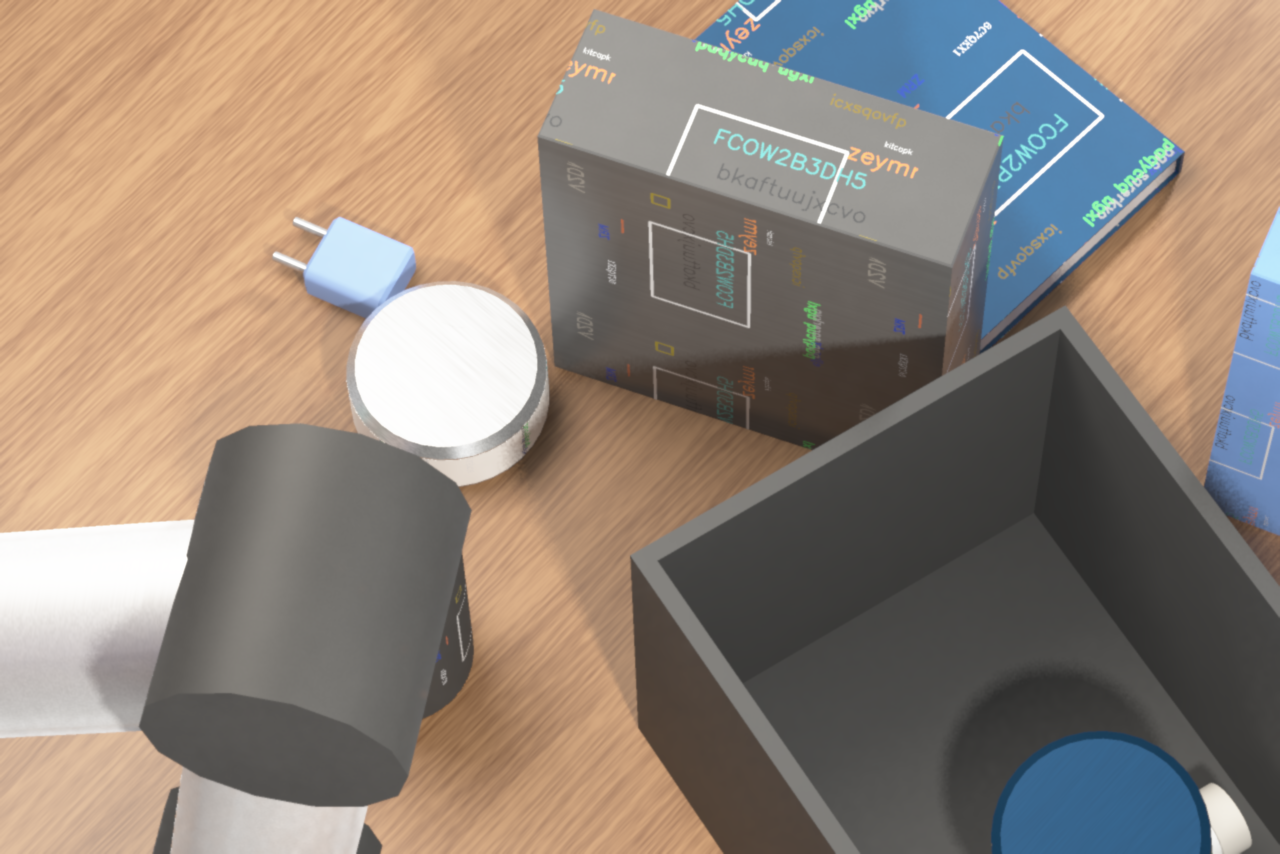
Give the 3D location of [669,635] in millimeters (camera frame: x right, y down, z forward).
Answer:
(11, 80, 1695)

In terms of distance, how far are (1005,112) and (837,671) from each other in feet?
0.89

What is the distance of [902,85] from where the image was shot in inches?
76.87

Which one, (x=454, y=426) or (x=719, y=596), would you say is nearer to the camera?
(x=719, y=596)

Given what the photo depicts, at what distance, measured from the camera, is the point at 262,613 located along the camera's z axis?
1.32 meters

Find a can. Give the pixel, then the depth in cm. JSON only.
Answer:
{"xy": [450, 379], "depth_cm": 187.2}

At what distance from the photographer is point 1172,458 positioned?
170.0 centimetres

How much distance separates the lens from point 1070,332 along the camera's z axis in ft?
5.66

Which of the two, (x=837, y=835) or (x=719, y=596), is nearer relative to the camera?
(x=837, y=835)

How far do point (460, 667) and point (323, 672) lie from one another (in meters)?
0.51

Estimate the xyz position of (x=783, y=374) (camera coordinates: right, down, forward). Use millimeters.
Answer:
(59, -22, 1840)

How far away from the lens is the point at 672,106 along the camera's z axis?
5.714 ft

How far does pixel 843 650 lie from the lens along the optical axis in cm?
184.9

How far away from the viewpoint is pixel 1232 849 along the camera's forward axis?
1.77 meters

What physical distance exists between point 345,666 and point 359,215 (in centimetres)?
64.9

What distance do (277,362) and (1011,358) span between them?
358mm

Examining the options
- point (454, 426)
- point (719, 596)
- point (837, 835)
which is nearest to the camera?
point (837, 835)

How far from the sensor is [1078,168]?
1.93 metres
